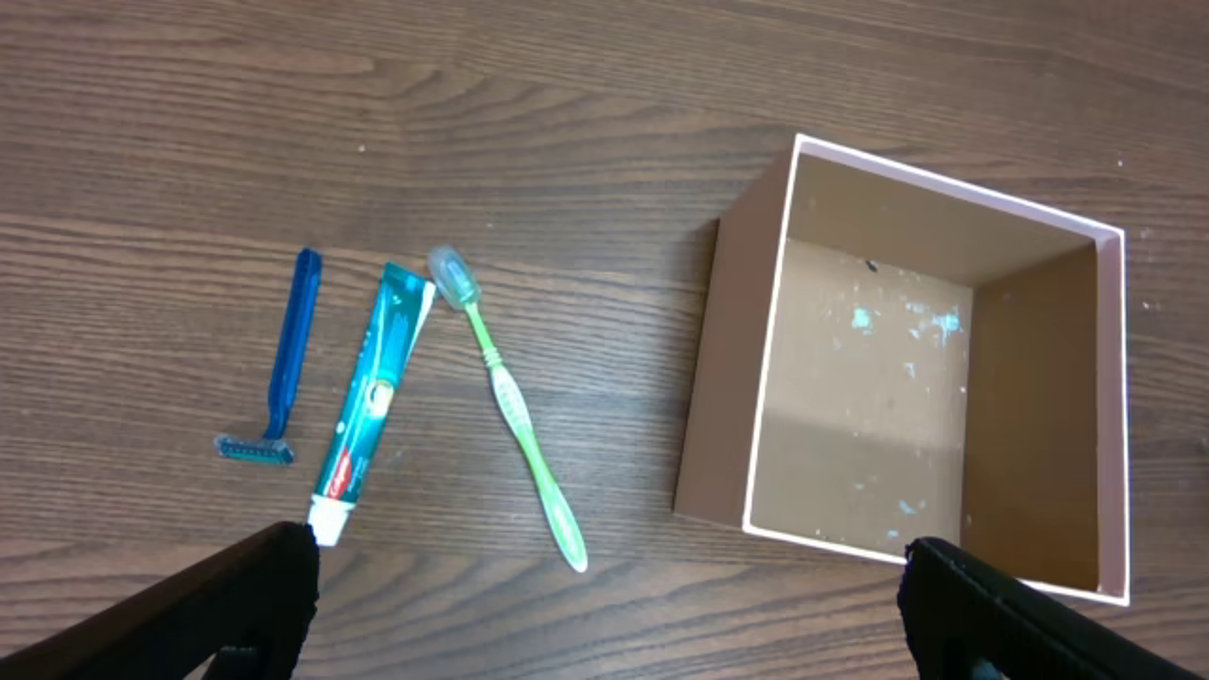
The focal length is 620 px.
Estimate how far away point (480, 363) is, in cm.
34.1
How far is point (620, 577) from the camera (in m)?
0.332
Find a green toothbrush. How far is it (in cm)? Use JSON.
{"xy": [459, 289], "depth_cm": 32.7}
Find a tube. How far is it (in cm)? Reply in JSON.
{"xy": [405, 291], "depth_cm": 32.7}
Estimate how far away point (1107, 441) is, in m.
0.293
